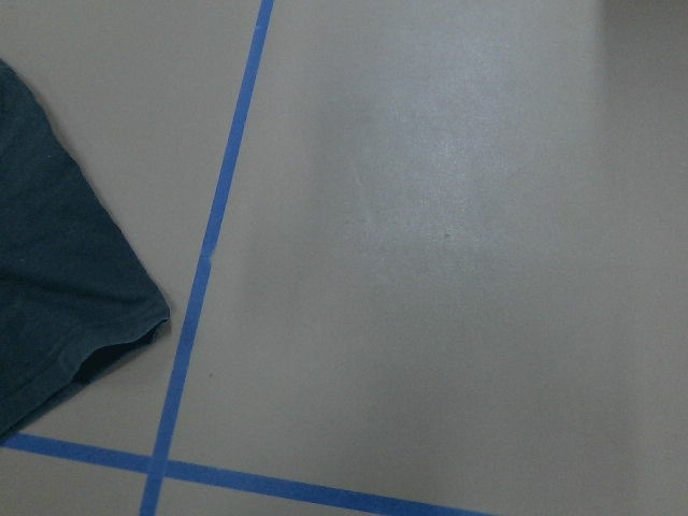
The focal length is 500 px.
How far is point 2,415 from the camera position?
0.311m

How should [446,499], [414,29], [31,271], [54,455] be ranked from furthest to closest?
[414,29], [31,271], [54,455], [446,499]

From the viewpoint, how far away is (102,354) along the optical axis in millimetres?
320

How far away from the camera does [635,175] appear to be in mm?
323

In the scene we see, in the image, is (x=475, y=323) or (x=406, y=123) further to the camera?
(x=406, y=123)

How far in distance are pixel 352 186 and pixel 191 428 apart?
184mm

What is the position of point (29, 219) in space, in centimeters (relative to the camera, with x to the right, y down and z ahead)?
(-22.3, -2.6, 35.0)

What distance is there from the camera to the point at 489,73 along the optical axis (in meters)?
0.353

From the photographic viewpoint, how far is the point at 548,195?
32.4 cm

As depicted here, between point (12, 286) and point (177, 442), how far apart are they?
0.524 ft

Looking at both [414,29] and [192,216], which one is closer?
[192,216]

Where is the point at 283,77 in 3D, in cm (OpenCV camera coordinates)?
(-4.6, -13.1, 36.6)

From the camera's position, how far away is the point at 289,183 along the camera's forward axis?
0.342 meters

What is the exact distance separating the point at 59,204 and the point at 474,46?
0.317 m

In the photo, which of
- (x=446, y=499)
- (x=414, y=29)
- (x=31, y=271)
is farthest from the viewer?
(x=414, y=29)

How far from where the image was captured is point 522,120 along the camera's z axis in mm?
340

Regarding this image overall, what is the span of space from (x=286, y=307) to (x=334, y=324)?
0.033 m

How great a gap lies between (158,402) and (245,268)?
9.9 centimetres

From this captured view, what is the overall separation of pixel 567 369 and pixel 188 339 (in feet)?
0.765

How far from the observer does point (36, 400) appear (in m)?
0.313

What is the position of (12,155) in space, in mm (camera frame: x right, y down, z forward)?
(-245, -74, 364)

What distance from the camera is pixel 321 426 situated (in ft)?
0.971
